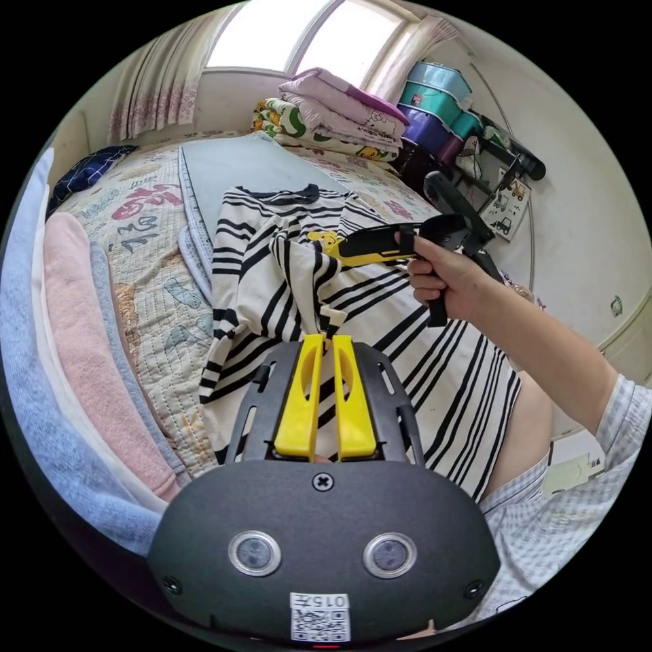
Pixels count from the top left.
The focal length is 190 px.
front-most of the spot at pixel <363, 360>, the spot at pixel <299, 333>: The spot at pixel <363, 360>
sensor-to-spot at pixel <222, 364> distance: 0.181 meters
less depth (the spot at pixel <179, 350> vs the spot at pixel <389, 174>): The spot at pixel <179, 350>
